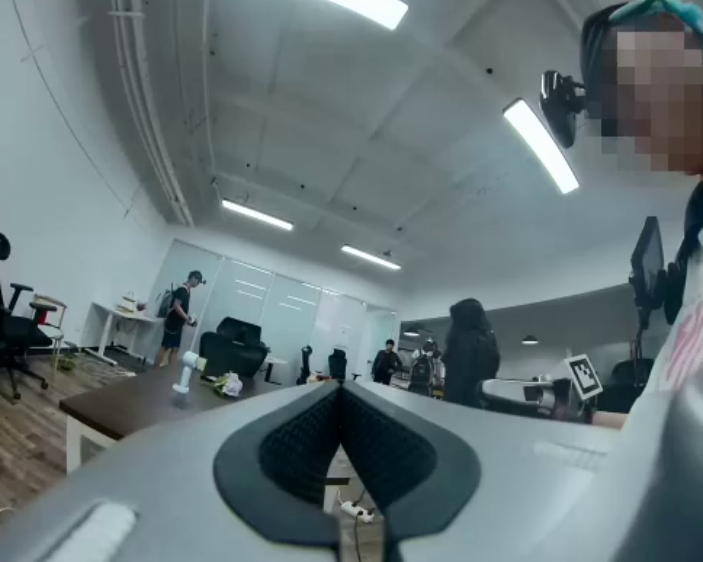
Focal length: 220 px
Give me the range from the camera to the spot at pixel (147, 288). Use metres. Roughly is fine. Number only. 3.1
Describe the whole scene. This is a wide-angle view of an office-like room with white walls, glass partitions, long ceiling lights and a wood-look floor, seen over a grey gripper with dark jaws. Several people stand around the room, and one person with a blurred face is close by on the right. There are also desks and black office chairs, and a dark-topped table holds a few small items.
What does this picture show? It shows a gripper's view of a bright office room with several people, desks and black chairs.
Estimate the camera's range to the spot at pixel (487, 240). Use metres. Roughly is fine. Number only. 4.0
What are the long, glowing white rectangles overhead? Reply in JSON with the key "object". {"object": "ceiling lights"}
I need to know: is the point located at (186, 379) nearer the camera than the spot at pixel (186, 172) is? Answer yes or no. Yes
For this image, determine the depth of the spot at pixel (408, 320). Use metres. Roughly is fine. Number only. 5.3
